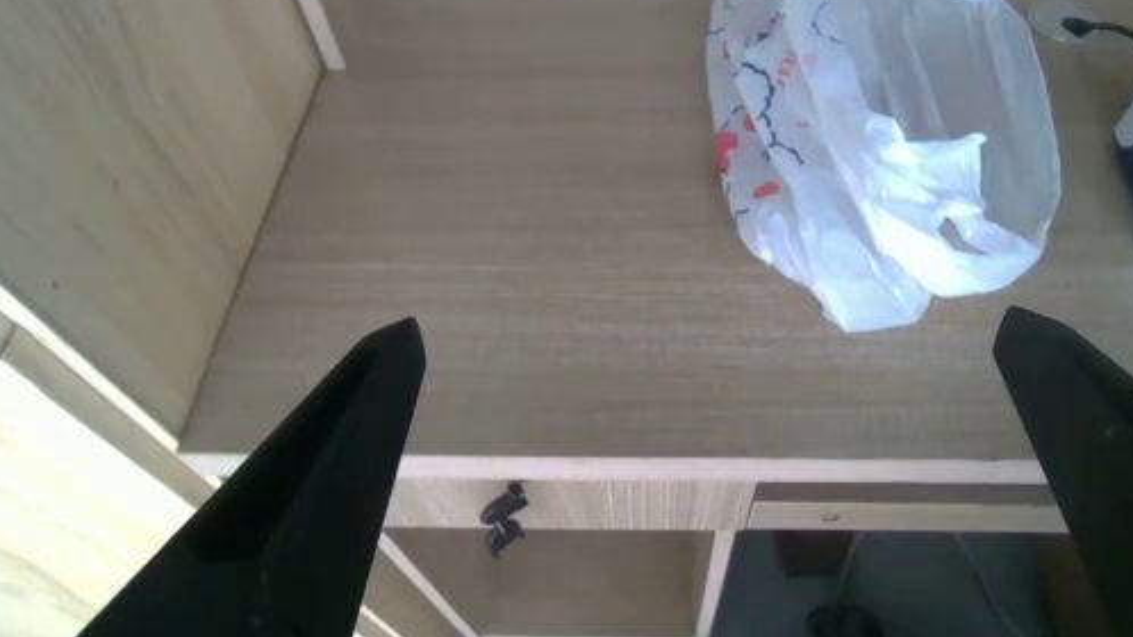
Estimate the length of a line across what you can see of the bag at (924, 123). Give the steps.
Physical size ≈ 21.1 cm
Endpoints: (718, 152), (1052, 106)
Size in the image = √((1052 − 718)² + (152 − 106)²) = 337 px
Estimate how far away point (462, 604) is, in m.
0.816
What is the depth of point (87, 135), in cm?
32.0
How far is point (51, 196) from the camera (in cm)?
30.0
